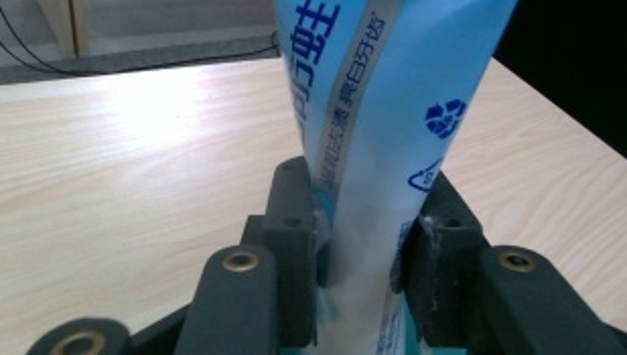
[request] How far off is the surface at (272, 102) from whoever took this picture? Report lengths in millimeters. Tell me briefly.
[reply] The estimated depth of the surface at (272, 102) from the camera is 375 millimetres.
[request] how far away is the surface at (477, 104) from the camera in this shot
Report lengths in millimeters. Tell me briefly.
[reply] The surface at (477, 104) is at a depth of 471 millimetres.
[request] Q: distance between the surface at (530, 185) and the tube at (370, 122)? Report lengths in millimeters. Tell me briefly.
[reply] The tube at (370, 122) lies at a distance from the surface at (530, 185) of about 368 millimetres.
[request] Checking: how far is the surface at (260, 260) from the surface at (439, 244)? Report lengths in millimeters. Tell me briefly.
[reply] Between the surface at (260, 260) and the surface at (439, 244), the distance is 31 millimetres.
